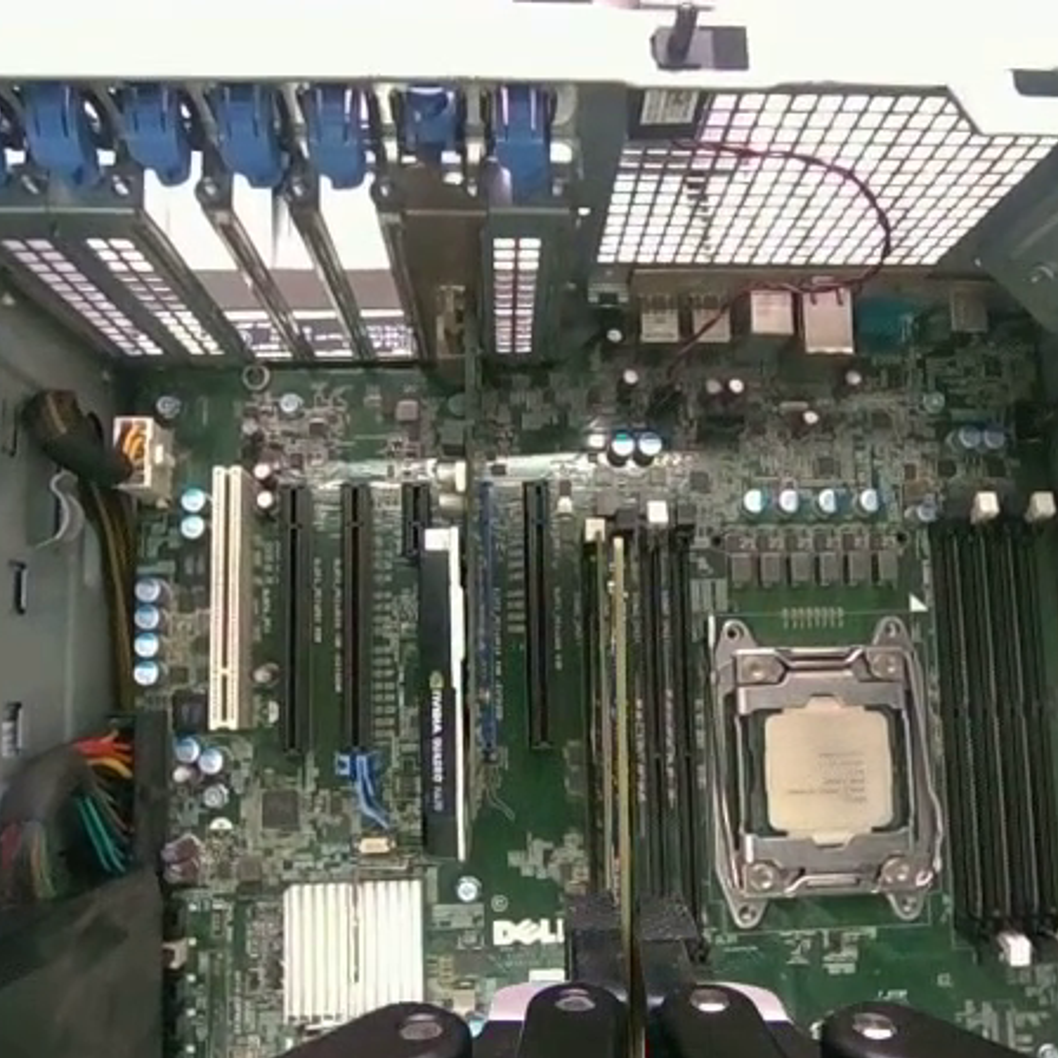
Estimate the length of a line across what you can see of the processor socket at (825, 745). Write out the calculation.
True size ≈ 8.2 cm
Edge pixels: (824, 649), (827, 894)
Size in the image = √((827 - 824)² + (894 - 649)²) = 245 px
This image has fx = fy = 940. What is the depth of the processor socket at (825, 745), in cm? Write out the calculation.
Distance = focal length × true size / size in the image = 940 × 8.2 / 245 = 31.5 cm
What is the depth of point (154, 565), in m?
0.313
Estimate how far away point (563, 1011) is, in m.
0.115
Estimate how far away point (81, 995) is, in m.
0.229
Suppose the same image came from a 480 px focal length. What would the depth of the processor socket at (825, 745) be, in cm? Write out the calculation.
Distance = focal length × true size / size in the image = 480 × 8.2 / 245 = 16.1 cm
